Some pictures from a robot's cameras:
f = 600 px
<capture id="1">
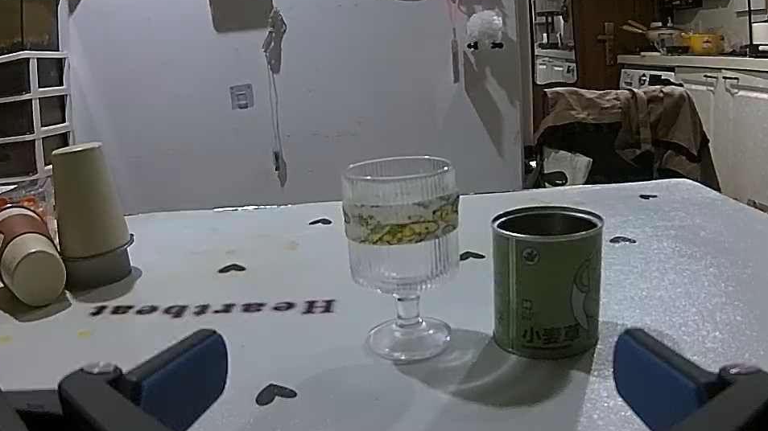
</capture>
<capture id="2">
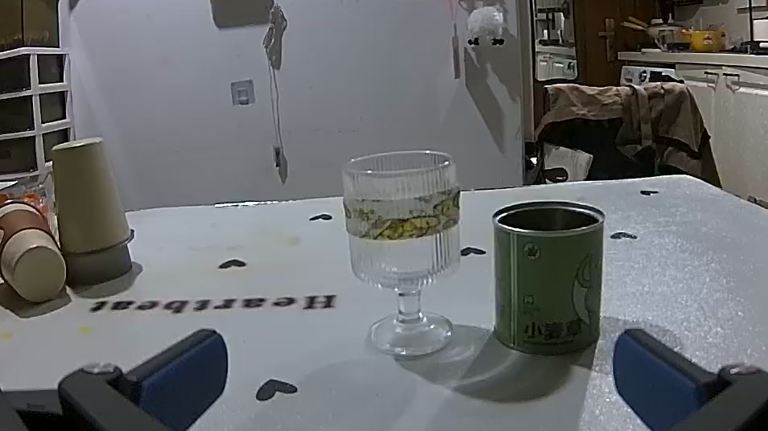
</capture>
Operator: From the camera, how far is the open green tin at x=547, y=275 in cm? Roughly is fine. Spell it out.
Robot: Thirty-four centimetres
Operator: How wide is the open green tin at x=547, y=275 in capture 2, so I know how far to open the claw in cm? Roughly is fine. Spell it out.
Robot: Seven centimetres
